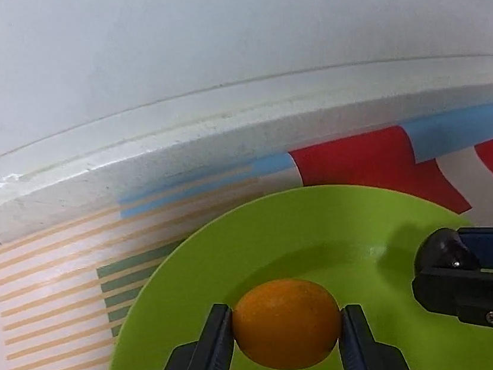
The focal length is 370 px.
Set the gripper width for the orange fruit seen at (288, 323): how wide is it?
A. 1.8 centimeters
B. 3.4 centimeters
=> B.
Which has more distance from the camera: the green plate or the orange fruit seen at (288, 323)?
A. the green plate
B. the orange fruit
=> A.
